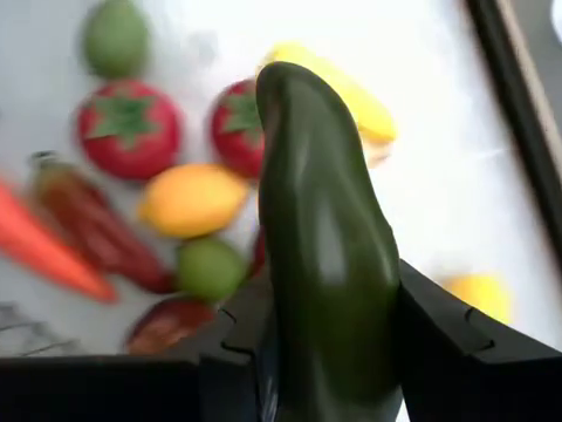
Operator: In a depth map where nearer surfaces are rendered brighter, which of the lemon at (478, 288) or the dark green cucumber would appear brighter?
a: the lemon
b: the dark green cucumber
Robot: b
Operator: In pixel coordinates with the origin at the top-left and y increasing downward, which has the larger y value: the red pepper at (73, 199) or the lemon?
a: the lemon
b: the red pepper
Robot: a
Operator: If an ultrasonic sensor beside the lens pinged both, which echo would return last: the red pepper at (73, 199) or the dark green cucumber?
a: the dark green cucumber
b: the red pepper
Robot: b
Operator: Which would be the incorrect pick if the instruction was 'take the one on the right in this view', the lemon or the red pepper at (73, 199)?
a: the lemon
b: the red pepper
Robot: b
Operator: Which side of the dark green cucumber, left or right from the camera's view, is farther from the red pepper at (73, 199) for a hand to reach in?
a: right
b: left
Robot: a
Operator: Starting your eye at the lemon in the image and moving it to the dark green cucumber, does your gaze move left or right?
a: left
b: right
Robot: a
